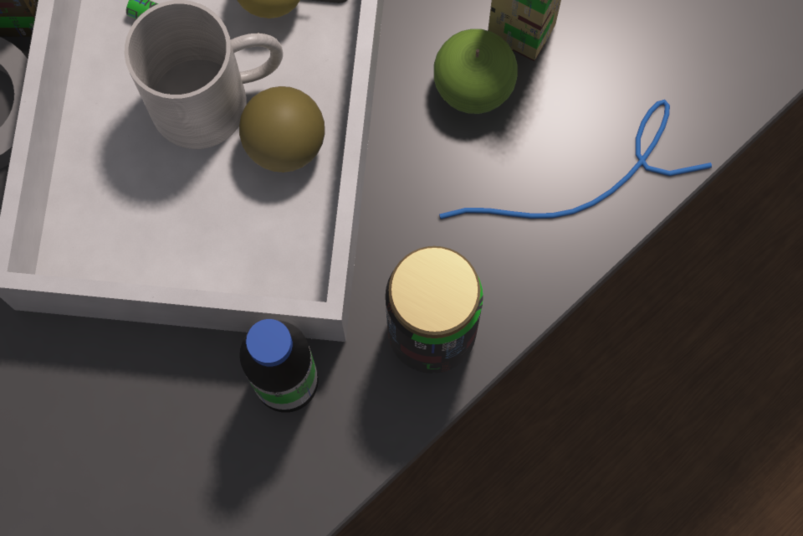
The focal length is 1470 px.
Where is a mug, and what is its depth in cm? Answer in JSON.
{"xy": [187, 63], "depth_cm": 119.1}
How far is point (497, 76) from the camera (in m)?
1.13
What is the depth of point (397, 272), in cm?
101.4
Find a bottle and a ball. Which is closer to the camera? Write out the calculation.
Bottle: pixel (279, 365), depth ≈ 100.3 cm
Ball: pixel (282, 129), depth ≈ 111.1 cm
Compare the depths: 100.3 < 111.1
Closer to the camera: bottle
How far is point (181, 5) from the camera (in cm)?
109.3
